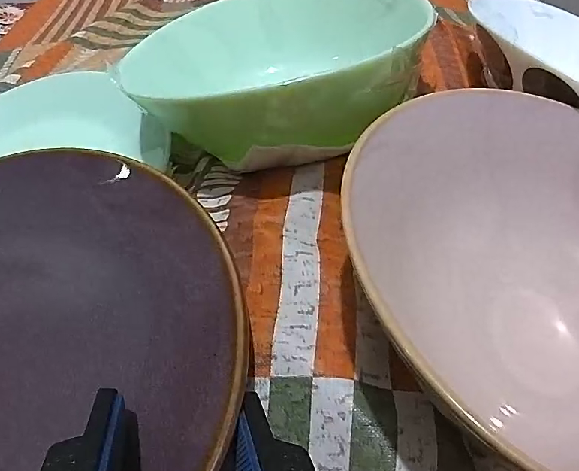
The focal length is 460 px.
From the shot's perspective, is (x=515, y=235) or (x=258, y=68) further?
(x=258, y=68)

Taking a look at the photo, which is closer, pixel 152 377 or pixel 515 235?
pixel 152 377

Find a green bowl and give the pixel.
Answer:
(275, 74)

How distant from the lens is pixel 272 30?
0.239 meters

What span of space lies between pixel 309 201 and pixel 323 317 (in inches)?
1.98

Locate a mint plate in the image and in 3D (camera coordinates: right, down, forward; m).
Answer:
[35, 118], at (-0.152, -0.078, 0.252)

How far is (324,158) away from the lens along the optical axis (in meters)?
0.186

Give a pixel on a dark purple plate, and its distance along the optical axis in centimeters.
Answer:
(35, 305), 13.2 centimeters

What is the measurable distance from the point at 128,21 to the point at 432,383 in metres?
0.434

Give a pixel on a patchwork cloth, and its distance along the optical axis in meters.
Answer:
(335, 277), 0.149 meters

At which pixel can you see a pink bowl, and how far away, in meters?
[559, 290], 0.154 meters

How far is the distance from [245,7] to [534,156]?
0.170 meters

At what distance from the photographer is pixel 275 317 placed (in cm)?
14.0

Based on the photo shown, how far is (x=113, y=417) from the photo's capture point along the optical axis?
92 millimetres

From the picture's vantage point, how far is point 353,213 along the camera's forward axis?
4.66 inches

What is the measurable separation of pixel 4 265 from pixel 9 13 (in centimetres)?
76.5

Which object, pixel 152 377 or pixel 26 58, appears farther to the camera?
pixel 26 58

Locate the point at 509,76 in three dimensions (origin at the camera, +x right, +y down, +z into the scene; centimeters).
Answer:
(10.4, -7.3, 18.8)

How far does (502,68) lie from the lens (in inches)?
7.52

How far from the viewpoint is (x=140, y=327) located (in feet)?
0.406

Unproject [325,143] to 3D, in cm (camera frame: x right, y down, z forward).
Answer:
(1.5, -3.5, 17.6)

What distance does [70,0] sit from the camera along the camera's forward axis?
0.531 metres
